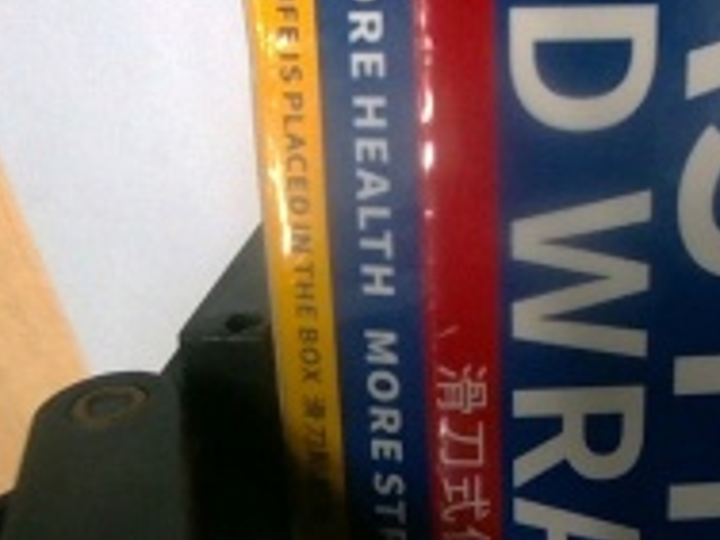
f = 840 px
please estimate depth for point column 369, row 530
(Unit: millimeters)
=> 66
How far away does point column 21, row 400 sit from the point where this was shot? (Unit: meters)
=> 0.182
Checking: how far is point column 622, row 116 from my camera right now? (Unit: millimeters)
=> 52
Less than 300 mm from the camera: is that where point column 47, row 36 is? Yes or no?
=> yes
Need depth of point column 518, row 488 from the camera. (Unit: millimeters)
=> 61
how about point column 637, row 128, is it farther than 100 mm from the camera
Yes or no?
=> no
